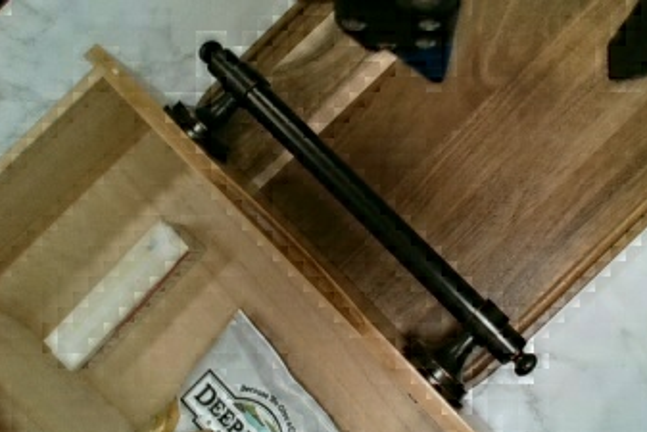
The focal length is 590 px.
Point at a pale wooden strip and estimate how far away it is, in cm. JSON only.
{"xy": [116, 292], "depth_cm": 40.0}
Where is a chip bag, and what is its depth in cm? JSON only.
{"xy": [260, 419], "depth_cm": 39.4}
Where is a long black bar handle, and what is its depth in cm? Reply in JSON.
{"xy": [371, 206], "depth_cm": 37.8}
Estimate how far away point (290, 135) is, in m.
0.386
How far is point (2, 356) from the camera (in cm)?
43.0
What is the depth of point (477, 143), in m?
0.451
